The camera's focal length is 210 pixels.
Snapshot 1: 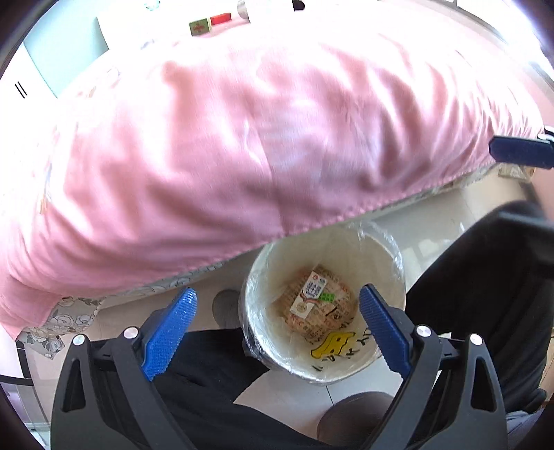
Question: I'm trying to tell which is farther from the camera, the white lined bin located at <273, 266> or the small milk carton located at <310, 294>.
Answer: The small milk carton.

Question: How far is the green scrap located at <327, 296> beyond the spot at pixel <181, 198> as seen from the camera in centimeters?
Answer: 40.6cm.

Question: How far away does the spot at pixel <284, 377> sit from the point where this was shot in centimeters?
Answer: 49.1cm.

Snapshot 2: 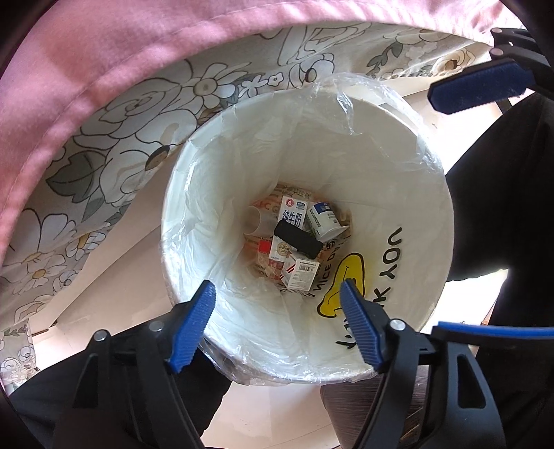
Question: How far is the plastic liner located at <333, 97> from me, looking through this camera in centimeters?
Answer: 14.0cm.

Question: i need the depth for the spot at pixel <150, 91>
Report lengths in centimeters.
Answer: 7.2cm.

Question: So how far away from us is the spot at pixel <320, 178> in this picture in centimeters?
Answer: 32.7cm.

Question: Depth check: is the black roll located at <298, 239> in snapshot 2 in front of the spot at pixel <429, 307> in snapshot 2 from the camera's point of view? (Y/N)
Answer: N.

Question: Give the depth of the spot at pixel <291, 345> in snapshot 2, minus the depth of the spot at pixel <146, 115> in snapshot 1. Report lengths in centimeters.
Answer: 6.5cm.

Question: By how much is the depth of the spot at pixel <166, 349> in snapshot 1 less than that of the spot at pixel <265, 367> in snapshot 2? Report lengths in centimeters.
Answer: 6.5cm.

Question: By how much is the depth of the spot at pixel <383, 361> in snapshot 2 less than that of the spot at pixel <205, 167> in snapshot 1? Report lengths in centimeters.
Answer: 6.8cm.

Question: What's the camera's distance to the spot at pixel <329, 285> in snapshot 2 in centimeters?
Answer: 32.6cm.

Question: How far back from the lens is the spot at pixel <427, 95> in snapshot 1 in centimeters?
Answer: 13.0cm.

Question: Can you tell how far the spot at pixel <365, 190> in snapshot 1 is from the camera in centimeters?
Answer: 19.3cm.

